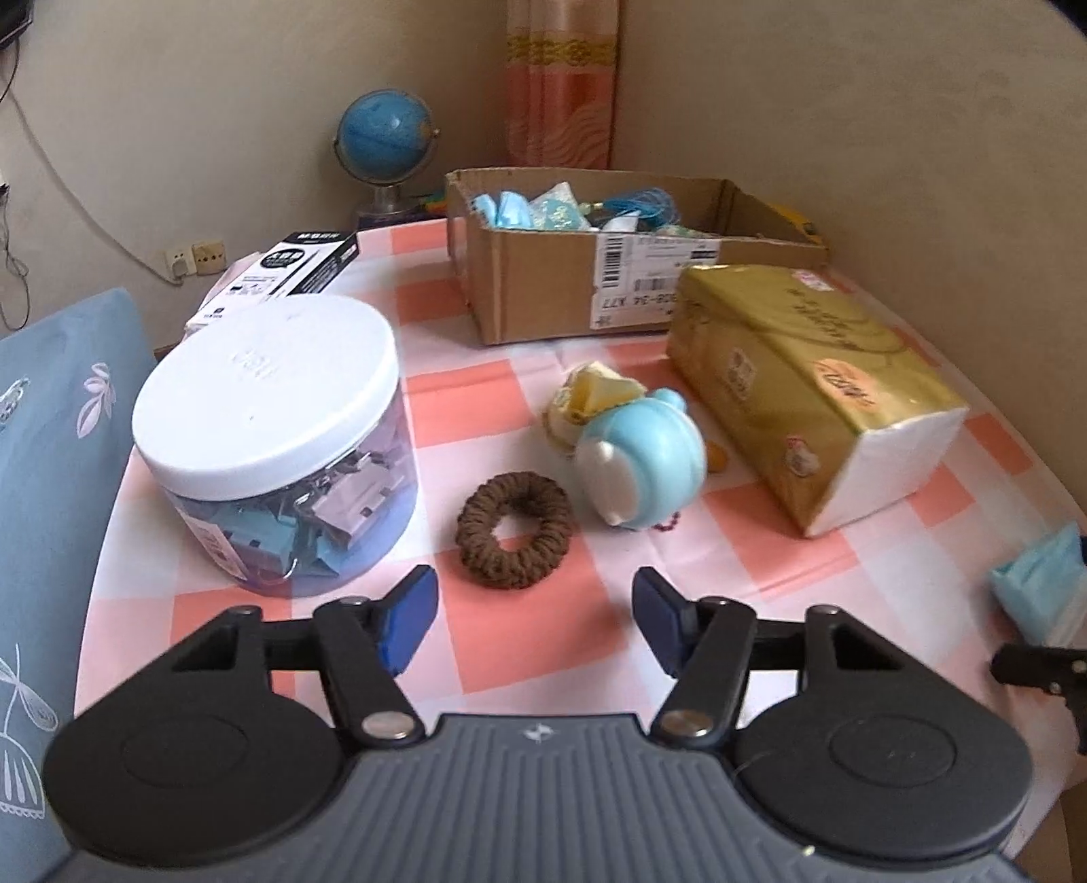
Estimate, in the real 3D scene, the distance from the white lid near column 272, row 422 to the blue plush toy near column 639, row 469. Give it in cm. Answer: 11.5 centimeters
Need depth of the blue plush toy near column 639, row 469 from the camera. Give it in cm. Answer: 16.4 centimeters
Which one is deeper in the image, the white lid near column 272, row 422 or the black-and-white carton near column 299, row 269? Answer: The black-and-white carton
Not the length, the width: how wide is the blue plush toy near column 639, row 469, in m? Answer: 0.045 meters
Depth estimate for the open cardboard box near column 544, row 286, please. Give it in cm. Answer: 25.2 centimeters
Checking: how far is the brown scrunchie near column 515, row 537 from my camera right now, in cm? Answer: 18.9 centimeters
